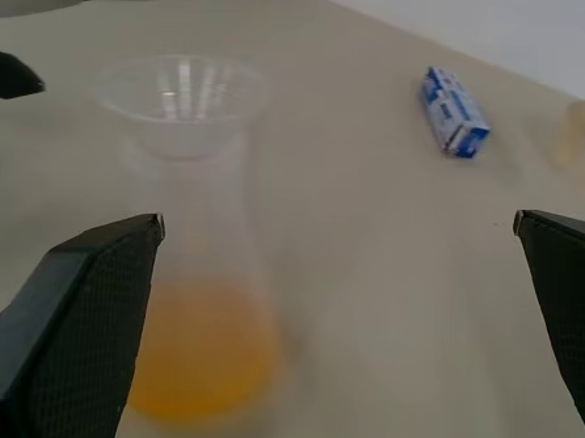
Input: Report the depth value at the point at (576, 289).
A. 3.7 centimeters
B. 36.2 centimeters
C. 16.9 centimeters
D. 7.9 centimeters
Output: D. 7.9 centimeters
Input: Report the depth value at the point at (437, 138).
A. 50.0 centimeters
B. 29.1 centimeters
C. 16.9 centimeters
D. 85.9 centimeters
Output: A. 50.0 centimeters
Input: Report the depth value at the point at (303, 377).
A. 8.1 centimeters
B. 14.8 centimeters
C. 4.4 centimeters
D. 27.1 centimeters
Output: D. 27.1 centimeters
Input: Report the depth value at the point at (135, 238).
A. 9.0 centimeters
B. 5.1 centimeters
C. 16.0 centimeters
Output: A. 9.0 centimeters
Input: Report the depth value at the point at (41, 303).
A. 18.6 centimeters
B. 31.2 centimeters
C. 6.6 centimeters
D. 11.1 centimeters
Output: C. 6.6 centimeters
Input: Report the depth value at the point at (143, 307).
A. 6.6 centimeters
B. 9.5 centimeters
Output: B. 9.5 centimeters
